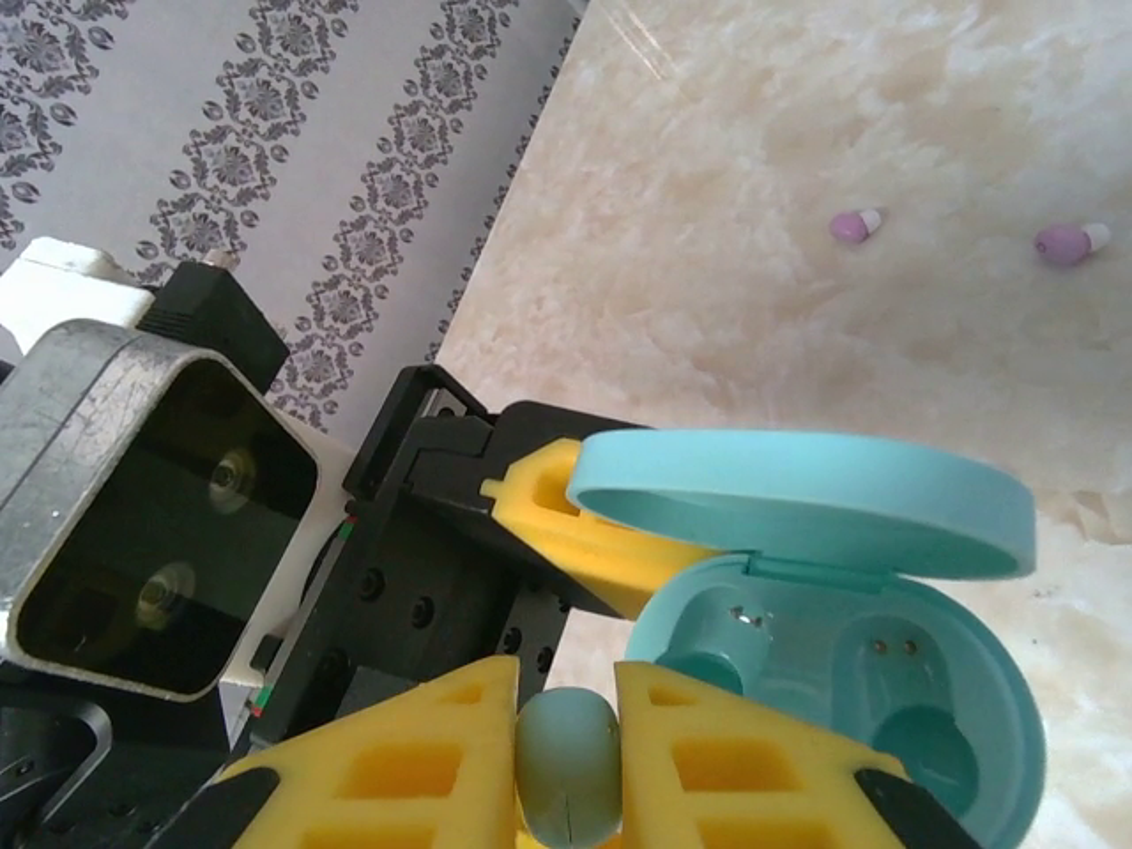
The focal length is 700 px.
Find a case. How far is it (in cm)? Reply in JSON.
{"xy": [832, 680], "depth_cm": 9.6}
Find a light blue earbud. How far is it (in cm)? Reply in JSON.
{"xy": [570, 766], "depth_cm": 8.1}
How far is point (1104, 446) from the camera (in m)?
0.289
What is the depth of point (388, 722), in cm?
7.3
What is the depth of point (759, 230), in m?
0.445
